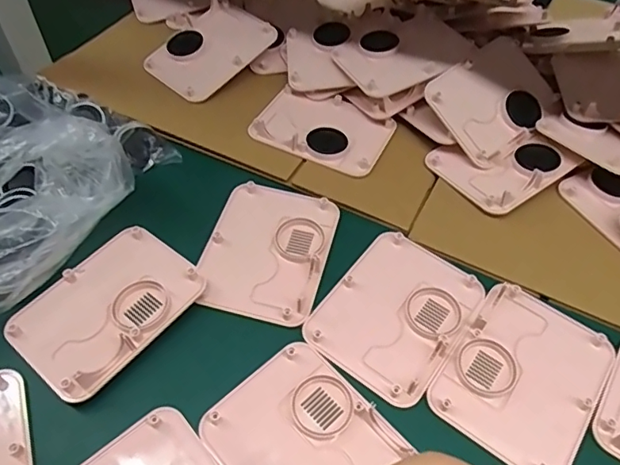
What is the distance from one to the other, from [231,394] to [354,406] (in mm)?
83

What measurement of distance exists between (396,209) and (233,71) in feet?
0.76

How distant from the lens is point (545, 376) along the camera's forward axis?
37.2 cm

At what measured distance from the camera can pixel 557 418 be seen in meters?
0.35

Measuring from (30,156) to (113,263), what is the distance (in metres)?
0.10

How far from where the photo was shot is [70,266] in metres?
0.41

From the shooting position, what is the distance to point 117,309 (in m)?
0.39

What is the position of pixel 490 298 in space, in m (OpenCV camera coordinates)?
(0.139, 0.051, 0.407)

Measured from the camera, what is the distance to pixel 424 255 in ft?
1.42

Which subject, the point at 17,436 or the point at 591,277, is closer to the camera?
the point at 17,436

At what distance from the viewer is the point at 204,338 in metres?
0.38

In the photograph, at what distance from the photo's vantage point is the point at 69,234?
40.0cm

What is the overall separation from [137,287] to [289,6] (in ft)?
1.27

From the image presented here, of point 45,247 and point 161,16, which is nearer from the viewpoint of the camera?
point 45,247

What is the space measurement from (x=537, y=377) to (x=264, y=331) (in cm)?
19.6

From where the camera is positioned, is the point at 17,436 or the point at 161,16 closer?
the point at 17,436

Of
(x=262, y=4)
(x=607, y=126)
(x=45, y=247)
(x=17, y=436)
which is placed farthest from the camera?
(x=262, y=4)

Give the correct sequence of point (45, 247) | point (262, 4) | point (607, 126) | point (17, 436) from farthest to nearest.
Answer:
point (262, 4) → point (607, 126) → point (45, 247) → point (17, 436)

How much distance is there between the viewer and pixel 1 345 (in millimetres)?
388

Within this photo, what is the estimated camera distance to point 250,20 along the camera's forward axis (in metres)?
0.58

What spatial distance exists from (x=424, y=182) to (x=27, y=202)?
0.33 m

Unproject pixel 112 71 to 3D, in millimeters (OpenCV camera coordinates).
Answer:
(-215, -175, 573)

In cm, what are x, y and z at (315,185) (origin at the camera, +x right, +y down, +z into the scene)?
(0.5, -4.2, 47.4)
